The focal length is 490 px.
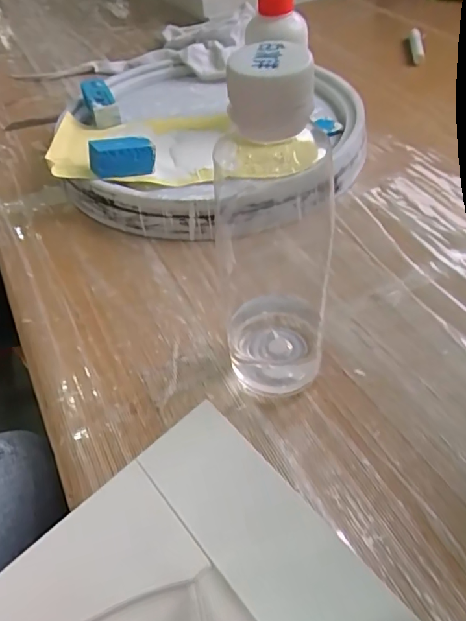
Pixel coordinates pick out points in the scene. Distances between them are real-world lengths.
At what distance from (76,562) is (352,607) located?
12.9cm

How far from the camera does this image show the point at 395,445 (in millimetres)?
274

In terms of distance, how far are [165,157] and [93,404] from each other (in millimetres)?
245

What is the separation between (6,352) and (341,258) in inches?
42.57

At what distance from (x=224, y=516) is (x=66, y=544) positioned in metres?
0.08

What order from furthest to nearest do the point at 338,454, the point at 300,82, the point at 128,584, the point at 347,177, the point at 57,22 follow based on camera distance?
the point at 57,22, the point at 347,177, the point at 338,454, the point at 128,584, the point at 300,82

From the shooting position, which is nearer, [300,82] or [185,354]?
[300,82]

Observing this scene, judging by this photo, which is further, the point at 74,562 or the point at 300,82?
the point at 74,562

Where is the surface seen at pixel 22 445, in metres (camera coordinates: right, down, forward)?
(-0.145, 0.093, 0.339)

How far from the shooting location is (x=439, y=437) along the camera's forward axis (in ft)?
0.90

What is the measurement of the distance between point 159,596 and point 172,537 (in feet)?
0.08

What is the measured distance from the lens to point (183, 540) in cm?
23.2

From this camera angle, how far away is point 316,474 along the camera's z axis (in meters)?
0.27

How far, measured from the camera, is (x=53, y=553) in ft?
0.79

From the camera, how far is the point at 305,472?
26.8 cm

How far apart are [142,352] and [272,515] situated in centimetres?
14.3

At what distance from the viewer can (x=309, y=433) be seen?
28.3 centimetres

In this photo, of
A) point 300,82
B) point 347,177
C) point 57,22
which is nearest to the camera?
point 300,82

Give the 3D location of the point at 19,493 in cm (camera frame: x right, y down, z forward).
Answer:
(-13.5, 11.6, 31.0)

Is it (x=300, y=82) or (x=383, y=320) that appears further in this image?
(x=383, y=320)

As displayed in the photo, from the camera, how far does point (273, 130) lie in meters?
0.18

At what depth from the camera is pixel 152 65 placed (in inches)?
22.75

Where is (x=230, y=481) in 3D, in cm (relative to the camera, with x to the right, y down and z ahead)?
(-0.1, 8.5, 24.3)
